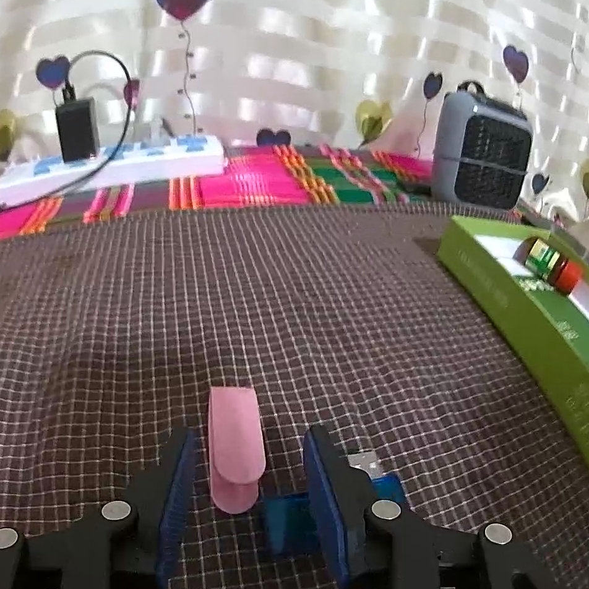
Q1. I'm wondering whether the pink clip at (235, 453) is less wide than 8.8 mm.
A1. No

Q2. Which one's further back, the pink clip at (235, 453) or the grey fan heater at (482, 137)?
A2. The grey fan heater

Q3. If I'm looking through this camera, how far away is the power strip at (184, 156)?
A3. 343 mm

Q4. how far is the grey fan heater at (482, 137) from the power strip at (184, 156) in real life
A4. 297 mm

